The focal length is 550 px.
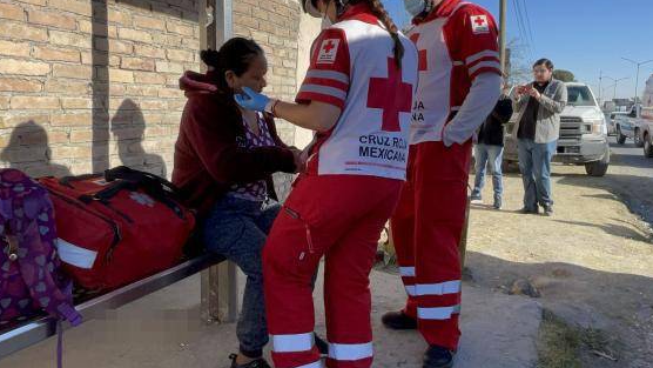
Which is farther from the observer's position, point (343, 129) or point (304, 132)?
point (304, 132)

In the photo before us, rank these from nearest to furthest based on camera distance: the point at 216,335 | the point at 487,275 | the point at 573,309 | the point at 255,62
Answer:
the point at 255,62 → the point at 216,335 → the point at 573,309 → the point at 487,275

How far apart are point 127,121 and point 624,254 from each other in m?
5.10

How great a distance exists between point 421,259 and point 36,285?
181 cm

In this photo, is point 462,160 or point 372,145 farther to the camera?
point 462,160

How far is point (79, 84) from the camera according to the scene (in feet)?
11.5

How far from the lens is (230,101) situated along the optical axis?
251cm

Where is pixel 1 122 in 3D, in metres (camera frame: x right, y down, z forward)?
(-1.80, -0.34, 3.02)

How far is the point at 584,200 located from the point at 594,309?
5.37 metres

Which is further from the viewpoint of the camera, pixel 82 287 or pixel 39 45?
pixel 39 45

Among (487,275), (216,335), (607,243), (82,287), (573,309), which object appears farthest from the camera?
(607,243)

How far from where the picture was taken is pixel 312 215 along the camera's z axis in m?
2.06

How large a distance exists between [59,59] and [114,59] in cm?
50

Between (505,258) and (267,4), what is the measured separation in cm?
359

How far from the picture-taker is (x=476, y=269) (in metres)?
5.04

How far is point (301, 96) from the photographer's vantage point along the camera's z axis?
2.10 m

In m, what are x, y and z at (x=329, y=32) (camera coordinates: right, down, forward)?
(0.01, -0.58, 2.10)

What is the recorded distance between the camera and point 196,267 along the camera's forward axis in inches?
98.6

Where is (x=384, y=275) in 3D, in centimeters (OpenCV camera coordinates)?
(47, 74, 444)

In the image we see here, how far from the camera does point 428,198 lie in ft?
9.20

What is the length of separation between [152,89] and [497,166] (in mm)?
5251

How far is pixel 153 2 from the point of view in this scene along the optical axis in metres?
4.11

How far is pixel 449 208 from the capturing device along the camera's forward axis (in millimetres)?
2794
